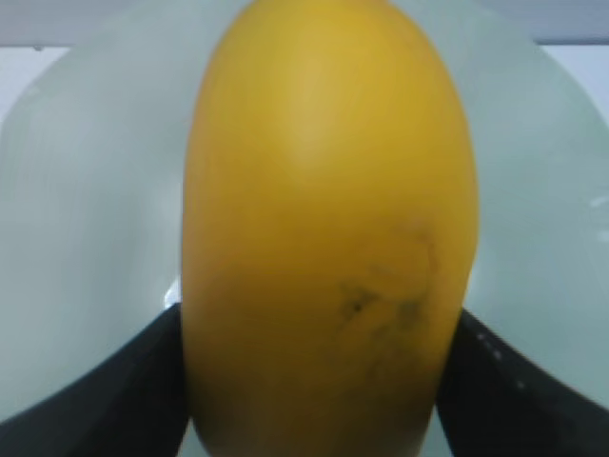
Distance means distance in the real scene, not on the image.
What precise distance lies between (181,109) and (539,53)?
131 mm

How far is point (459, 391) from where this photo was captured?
10.1 centimetres

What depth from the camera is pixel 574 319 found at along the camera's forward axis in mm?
162

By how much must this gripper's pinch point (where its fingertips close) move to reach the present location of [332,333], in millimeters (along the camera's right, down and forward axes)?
(2, -13, -34)

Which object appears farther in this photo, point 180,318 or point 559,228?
point 559,228

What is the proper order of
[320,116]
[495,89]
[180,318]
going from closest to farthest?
1. [320,116]
2. [180,318]
3. [495,89]

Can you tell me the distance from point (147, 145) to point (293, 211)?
0.111 meters

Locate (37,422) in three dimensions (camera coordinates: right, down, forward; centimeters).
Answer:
(-3.9, 3.1, 6.9)

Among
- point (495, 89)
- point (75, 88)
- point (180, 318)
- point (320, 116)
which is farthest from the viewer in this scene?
point (495, 89)

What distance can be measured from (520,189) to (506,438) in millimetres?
122

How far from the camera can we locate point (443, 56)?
0.182 meters

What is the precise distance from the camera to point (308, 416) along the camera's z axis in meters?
0.091

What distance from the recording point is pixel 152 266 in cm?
17.6

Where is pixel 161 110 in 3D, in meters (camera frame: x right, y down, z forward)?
(-0.052, -0.037, 0.172)

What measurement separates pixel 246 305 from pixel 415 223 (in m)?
0.034

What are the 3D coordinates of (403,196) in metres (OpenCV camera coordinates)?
(0.018, -0.003, 0.084)

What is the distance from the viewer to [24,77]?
20.0 centimetres

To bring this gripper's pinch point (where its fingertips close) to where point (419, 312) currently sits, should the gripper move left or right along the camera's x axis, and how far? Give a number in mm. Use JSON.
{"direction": "right", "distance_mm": 19}

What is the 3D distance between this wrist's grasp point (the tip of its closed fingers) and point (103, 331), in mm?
88

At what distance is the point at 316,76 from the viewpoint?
8.0 cm

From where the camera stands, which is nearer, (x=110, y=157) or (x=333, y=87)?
(x=333, y=87)

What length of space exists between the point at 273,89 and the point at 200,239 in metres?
0.031

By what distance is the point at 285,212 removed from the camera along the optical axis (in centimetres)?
8.1

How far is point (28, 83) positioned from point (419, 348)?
0.634 ft

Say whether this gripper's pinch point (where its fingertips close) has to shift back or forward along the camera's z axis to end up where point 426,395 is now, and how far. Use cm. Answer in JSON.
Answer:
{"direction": "back", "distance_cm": 2.1}

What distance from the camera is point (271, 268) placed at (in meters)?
0.083

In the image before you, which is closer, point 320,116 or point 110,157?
point 320,116
